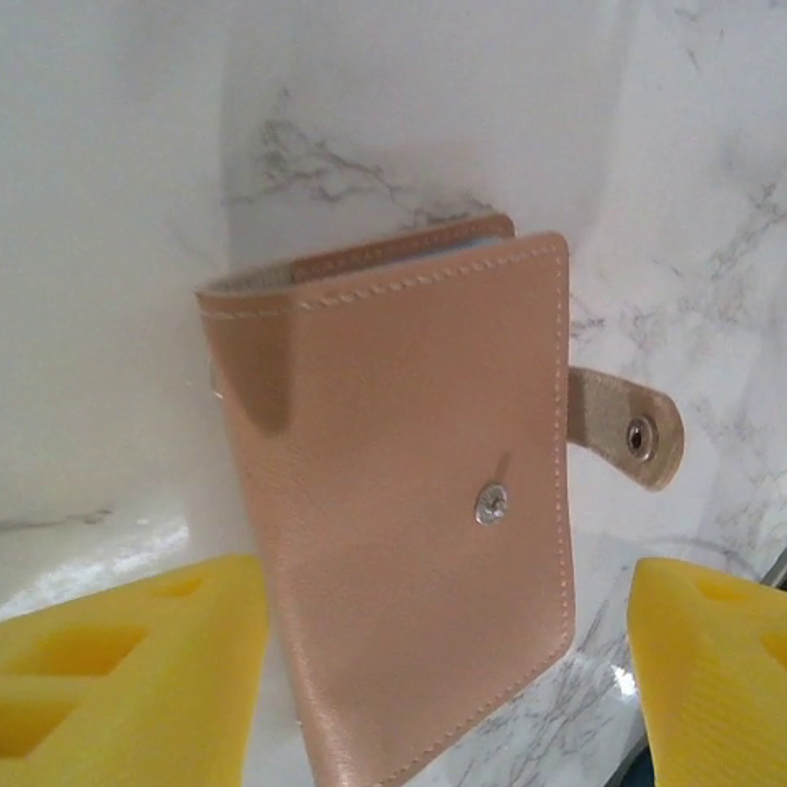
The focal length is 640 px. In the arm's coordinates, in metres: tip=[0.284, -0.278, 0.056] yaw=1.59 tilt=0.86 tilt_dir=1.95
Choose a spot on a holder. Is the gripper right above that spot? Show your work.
Holder: pixel (412, 509)
Going straight down, the gripper lands at: (347, 538)
Gap right in the picture ≈ 0.014 m
Gap up in the picture ≈ 0.002 m
Picture right, in the arm's axes = (cos(yaw), sin(yaw)) = (cos(1.59), sin(1.59)) = (-0.019, 1.000)
Picture up, in the arm's axes = (-sin(yaw), cos(yaw)) = (-1.000, -0.019)
Move = gap right × picture right + gap up × picture up = 0.014 × (-0.019, 1.000) + 0.002 × (-1.000, -0.019) = (-0.002, 0.014) m
Goal = tip + move = (0.284, -0.278) + (-0.002, 0.014) = (0.282, -0.264) m
Length of the move = √((-0.002)² + 0.014²) = 0.014 m
Lined up (within 0.02 m)? 0.014 < 0.02, so yes
